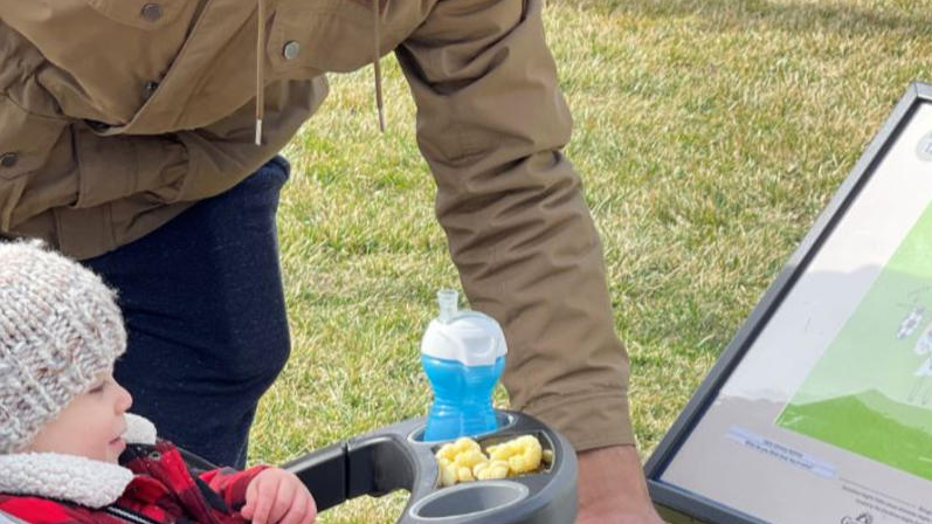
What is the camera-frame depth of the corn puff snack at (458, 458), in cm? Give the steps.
Edges: (435, 458), (487, 458)
Actual span across the view ≈ 6.7 cm
Span in pixels = 487 - 435 = 52 px
Focal length ≈ 1800 px
Distance = focal length × actual span / span in pixels = 1800 × 6.7 / 52 = 231.9 cm
